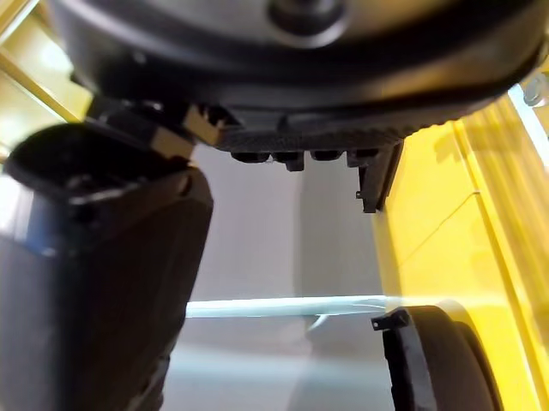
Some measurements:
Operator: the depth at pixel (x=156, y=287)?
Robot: ~62 mm
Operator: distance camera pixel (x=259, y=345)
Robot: ~852 mm
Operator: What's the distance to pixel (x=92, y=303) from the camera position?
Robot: ~45 mm
